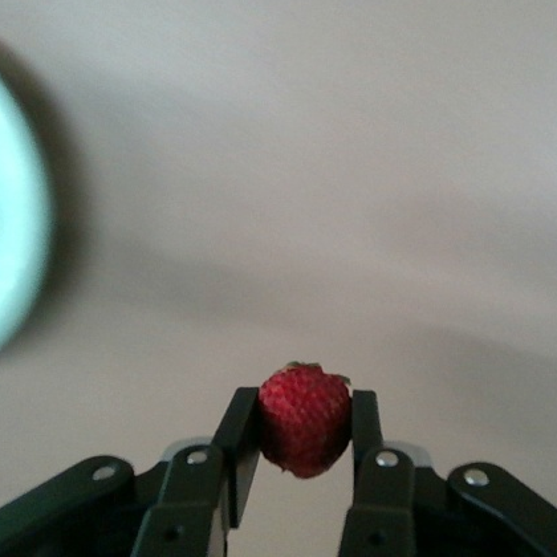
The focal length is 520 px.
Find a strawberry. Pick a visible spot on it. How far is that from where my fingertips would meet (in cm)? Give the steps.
Where the fingertips would meet: at (304, 438), depth ≈ 16.4 cm
Strawberry: at (304, 401), depth ≈ 14.4 cm
Forward = object depth - fingertip depth = 14.4 - 16.4 = -2.0 cm
Right of the fingertips ≈ 0.1 cm
Down from the fingertips ≈ -1.8 cm
Distance = √(forward² + right² + down²) = √((-2.0)² + 0.1² + (-1.8)²) = 2.7 cm
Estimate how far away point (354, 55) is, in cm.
24.5
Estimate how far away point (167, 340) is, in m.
0.282
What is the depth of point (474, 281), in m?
0.262
